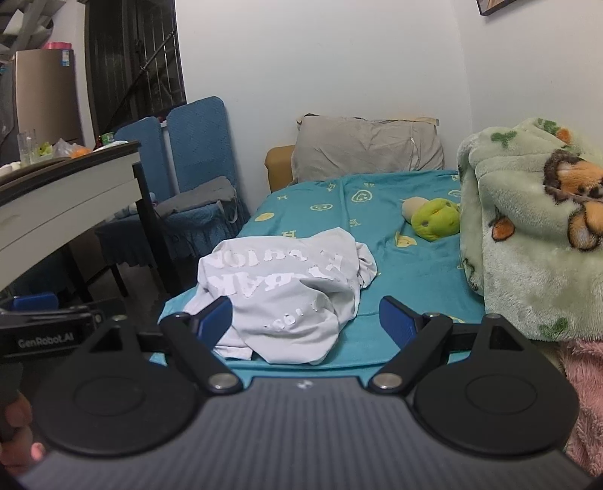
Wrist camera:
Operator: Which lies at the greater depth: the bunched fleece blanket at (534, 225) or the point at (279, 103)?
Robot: the point at (279, 103)
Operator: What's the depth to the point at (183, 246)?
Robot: ~122.8 cm
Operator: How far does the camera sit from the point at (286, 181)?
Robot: ~134.3 cm
